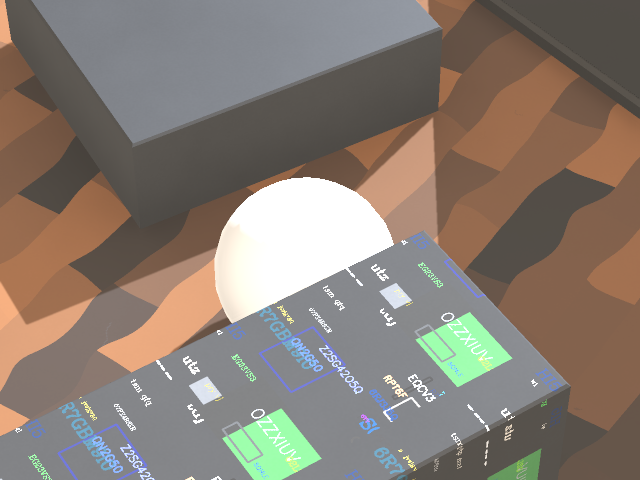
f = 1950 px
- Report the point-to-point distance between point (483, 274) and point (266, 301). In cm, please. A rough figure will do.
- Looks like 9 cm.
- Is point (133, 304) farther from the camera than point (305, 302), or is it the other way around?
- It would be point (133, 304).
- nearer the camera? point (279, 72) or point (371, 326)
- Point (371, 326), by the look of it.
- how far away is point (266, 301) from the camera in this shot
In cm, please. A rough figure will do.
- I'd estimate 58 cm.
